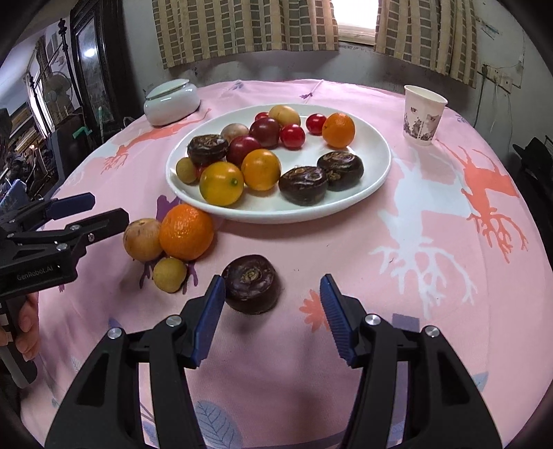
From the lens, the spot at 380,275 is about 0.144 m away.
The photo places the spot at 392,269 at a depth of 0.145 m.
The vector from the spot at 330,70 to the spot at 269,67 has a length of 0.293 m.
